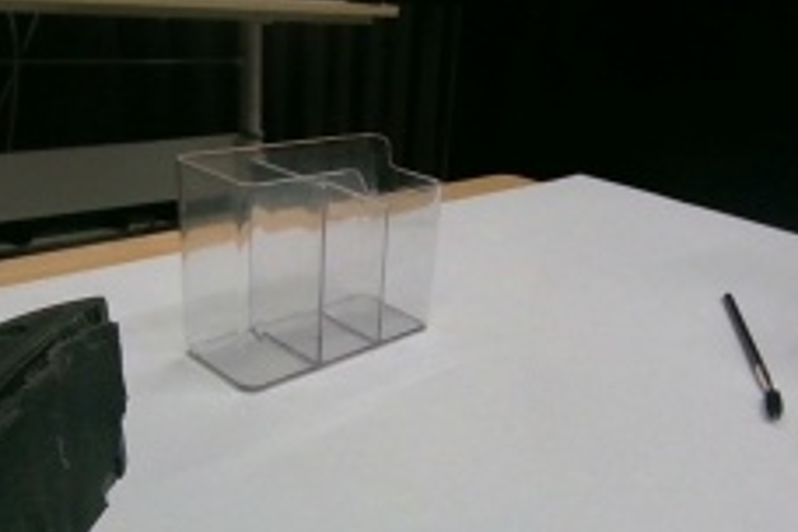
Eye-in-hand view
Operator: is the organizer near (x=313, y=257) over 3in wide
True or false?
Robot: true
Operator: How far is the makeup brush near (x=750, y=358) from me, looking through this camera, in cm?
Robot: 43.7cm
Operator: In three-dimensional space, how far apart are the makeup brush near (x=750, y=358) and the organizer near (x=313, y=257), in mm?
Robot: 259mm
